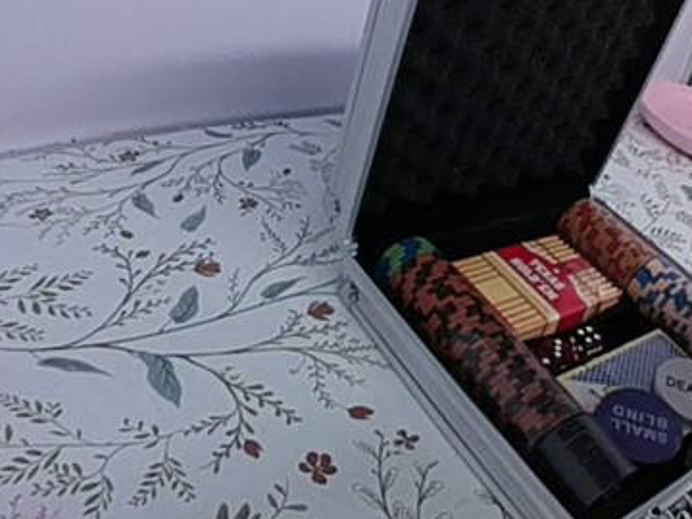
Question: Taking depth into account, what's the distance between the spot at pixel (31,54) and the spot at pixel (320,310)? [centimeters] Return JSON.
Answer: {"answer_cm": 30.7}

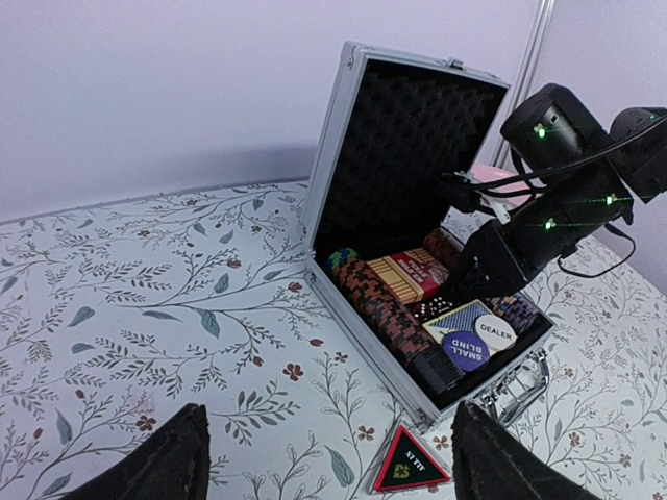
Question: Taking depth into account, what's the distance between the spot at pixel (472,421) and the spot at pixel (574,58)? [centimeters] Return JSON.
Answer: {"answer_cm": 90.4}

